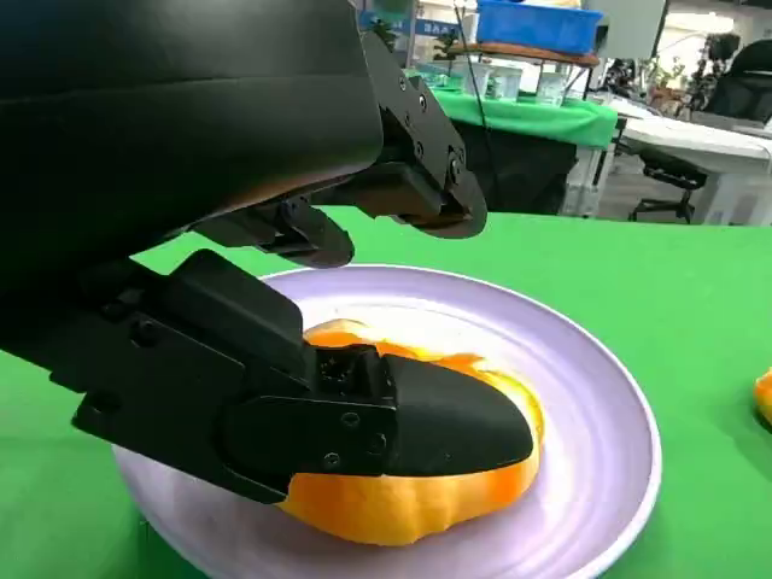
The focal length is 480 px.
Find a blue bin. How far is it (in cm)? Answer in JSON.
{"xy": [537, 23], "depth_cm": 89.9}
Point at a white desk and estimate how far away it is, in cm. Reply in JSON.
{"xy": [705, 145], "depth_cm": 95.7}
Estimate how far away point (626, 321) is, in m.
0.30
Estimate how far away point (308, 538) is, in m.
0.14
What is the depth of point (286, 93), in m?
0.07
